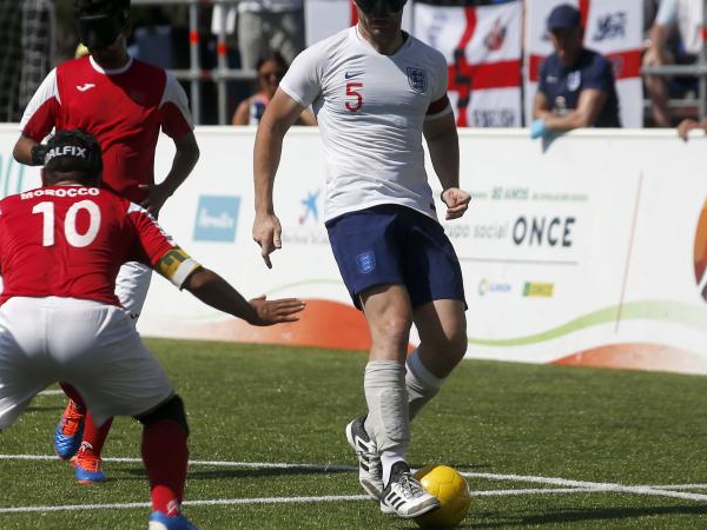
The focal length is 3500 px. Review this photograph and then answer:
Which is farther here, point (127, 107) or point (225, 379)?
point (225, 379)

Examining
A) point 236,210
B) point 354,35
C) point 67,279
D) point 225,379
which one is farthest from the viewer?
point 236,210

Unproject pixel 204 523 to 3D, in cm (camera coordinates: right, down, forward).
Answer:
(-59, 102, 1374)

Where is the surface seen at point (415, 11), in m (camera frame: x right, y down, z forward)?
(0.57, -2.34, 32.23)

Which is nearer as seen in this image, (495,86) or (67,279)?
(67,279)

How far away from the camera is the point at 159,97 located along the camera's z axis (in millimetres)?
16773

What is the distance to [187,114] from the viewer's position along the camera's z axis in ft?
56.3

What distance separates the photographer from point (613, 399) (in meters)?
22.2

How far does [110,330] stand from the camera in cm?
1164

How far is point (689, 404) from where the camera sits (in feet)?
71.3

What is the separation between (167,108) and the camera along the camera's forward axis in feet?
55.4

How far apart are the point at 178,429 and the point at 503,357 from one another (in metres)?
14.2

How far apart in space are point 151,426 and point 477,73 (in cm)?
1935

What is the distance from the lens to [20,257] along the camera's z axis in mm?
11755

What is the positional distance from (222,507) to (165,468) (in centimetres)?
262

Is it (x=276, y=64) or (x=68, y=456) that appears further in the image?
(x=276, y=64)

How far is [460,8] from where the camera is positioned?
31.6 metres

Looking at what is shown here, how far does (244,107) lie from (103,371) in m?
20.6

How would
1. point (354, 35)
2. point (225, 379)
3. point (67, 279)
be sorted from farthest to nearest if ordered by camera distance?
1. point (225, 379)
2. point (354, 35)
3. point (67, 279)

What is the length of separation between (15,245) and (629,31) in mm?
18376

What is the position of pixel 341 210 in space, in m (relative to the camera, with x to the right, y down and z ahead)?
(-0.05, -0.23, 14.41)

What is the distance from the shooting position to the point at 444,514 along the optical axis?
13653 millimetres

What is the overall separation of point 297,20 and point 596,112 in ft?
24.5
